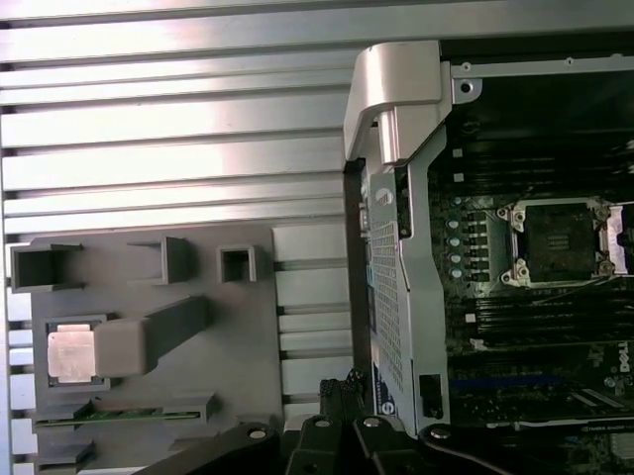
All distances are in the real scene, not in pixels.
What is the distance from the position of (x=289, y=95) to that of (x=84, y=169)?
0.20 m

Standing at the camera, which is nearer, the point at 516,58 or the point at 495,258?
the point at 516,58

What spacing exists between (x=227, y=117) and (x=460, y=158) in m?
0.21

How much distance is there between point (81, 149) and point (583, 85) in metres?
0.39

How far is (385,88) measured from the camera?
18.7 cm

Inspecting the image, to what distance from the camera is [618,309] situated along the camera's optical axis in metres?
0.33

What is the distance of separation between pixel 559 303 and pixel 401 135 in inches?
9.48

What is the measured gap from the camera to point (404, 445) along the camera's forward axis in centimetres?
10.5

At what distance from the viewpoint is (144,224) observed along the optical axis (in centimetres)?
35.5

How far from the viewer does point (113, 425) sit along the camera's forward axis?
1.131 feet

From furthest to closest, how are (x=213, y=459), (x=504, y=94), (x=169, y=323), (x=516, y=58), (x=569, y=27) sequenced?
(x=569, y=27) > (x=169, y=323) > (x=504, y=94) > (x=516, y=58) > (x=213, y=459)

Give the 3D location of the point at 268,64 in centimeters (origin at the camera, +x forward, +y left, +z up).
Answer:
(35.6, 4.3, 16.2)

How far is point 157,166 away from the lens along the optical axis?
356 millimetres

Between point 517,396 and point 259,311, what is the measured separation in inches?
8.59

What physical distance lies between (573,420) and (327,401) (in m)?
0.20

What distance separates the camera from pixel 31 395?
35.2 cm

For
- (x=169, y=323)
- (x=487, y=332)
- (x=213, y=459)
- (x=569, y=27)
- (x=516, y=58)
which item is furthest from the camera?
(x=569, y=27)

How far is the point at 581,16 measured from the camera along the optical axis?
34.8cm

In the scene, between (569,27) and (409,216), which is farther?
(569,27)

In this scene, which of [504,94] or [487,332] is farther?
[487,332]

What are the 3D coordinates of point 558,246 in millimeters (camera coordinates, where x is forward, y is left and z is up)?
(331, -206, -3)

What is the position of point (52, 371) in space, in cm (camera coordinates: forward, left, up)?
(33.0, 22.4, -11.0)

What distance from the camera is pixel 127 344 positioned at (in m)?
0.21
